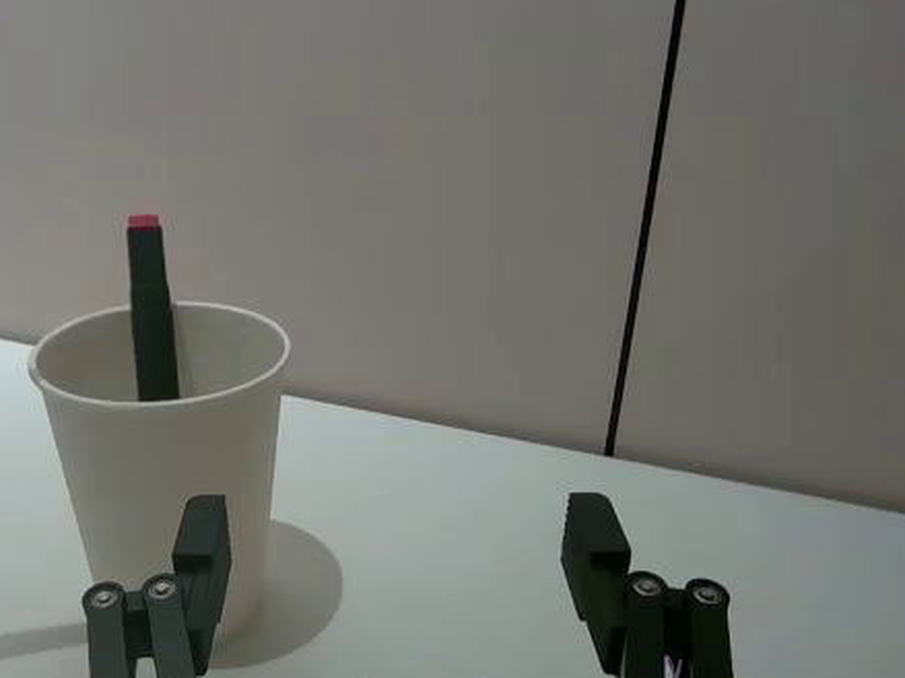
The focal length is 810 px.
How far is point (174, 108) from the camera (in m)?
0.459
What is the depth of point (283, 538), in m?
0.367
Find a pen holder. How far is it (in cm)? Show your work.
Location: (163, 450)
Opposite edges: (59, 455), (272, 477)
Size in pixels = √((272 − 59)² + (477 − 455)²) = 214 px
Actual size ≈ 7.1 cm
Depth = focal length × actual size / size in pixels = 810 × 7.1 / 214 = 26.9 cm
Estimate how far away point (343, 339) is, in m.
0.479
